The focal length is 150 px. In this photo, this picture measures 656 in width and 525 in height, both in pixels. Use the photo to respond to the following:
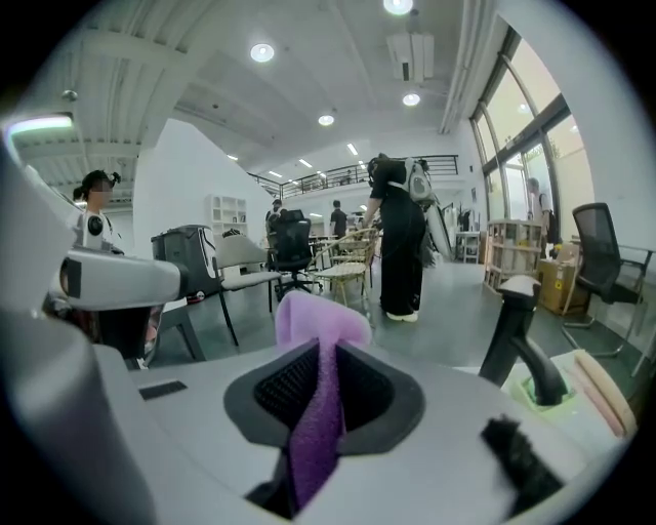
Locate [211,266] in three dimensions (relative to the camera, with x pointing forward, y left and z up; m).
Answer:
(1.951, 1.781, -0.021)

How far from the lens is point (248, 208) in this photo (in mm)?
3690

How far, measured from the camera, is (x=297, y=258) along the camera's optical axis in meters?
2.036

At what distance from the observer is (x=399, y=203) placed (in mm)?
1004

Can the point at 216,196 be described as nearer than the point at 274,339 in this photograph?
No

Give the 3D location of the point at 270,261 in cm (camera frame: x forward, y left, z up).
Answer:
(144.6, 60.3, 2.6)

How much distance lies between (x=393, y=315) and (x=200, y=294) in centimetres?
239.7

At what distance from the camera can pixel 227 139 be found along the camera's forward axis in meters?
4.760

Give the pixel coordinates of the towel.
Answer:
(319, 321)

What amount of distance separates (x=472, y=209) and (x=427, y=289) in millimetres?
3628

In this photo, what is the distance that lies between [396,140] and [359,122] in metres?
1.494

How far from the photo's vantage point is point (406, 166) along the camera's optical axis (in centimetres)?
95.6

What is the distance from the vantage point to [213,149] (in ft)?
8.304

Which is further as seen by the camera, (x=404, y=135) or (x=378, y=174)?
(x=404, y=135)

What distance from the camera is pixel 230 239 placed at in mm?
1206

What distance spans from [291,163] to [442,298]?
751.9 cm

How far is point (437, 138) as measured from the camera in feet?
12.695

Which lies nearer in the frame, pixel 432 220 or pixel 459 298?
pixel 432 220
